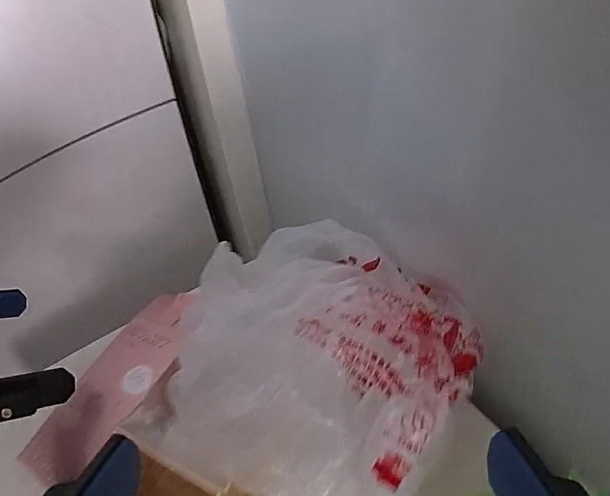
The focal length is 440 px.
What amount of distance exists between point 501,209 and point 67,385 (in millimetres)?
185

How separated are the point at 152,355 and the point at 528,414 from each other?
0.199 m

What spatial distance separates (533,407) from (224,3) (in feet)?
1.071

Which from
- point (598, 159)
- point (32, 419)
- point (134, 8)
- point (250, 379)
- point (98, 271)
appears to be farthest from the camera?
point (98, 271)

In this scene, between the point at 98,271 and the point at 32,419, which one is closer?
the point at 32,419

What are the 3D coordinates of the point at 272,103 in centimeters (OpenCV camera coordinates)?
(-2.3, -10.3, 29.9)

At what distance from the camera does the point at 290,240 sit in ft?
0.711

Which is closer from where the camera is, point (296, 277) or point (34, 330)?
point (296, 277)

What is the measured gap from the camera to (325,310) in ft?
0.574

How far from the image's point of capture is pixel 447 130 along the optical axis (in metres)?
0.165

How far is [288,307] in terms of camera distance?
0.178 meters

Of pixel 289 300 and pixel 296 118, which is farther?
pixel 296 118

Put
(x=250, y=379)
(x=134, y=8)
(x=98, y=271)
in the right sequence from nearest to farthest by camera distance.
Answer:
(x=250, y=379)
(x=134, y=8)
(x=98, y=271)

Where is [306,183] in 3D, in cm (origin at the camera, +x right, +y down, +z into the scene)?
(0.1, -4.6, 30.7)

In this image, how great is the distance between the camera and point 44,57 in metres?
0.289

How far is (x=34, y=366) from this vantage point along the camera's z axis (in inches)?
15.77

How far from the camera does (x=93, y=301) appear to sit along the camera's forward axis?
41.2cm

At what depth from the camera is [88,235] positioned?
0.382m

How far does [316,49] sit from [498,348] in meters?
0.178

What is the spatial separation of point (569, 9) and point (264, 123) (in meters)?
0.256

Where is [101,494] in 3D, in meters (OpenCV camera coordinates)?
(-0.042, 0.048, 0.072)

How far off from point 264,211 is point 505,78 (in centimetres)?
30.3

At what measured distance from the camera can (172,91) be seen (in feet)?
1.201
